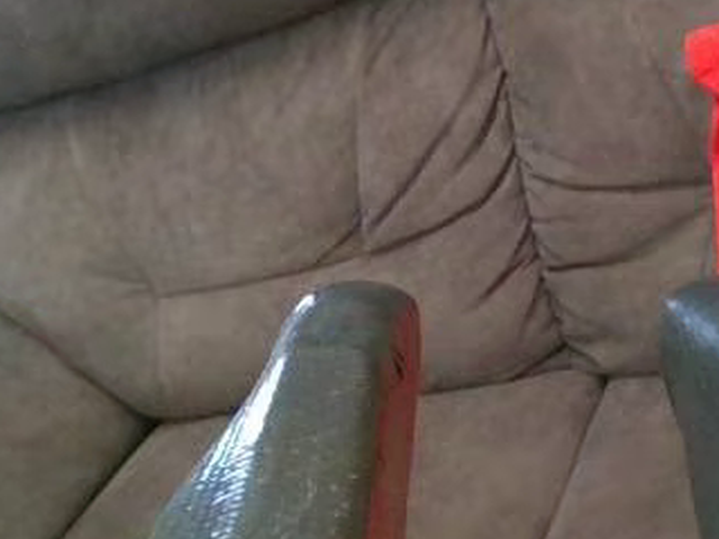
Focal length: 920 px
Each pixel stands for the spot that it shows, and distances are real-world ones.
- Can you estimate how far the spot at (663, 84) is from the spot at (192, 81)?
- 394 mm
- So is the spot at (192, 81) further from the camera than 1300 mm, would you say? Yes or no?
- no
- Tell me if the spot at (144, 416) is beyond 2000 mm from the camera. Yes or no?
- no
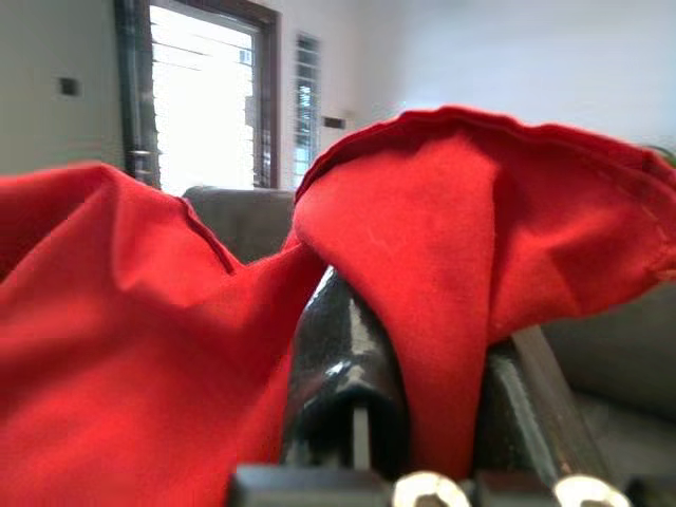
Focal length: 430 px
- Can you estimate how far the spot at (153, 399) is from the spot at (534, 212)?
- 79 mm
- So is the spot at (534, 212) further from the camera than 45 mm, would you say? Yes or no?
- yes
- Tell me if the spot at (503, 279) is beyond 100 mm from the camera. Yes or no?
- no
